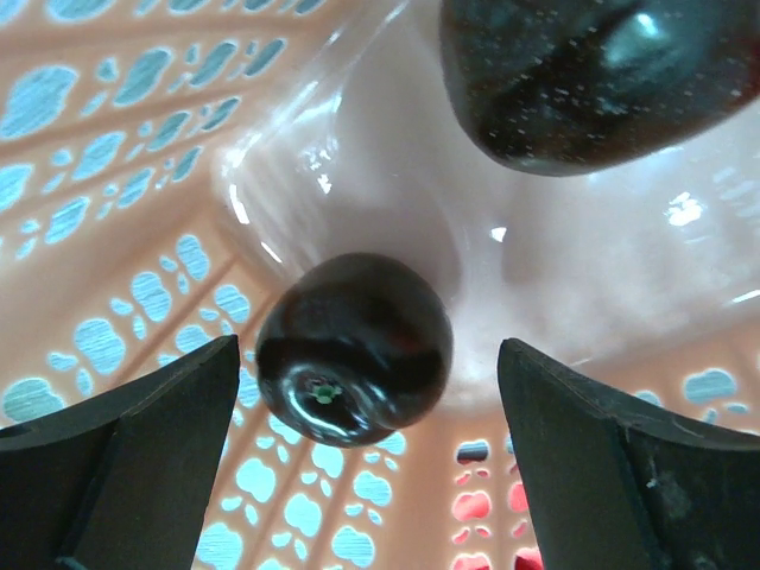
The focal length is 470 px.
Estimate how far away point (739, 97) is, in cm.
8.3
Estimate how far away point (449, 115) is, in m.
0.14
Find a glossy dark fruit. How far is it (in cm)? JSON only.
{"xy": [354, 343], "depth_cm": 14.1}
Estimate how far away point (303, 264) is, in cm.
19.1
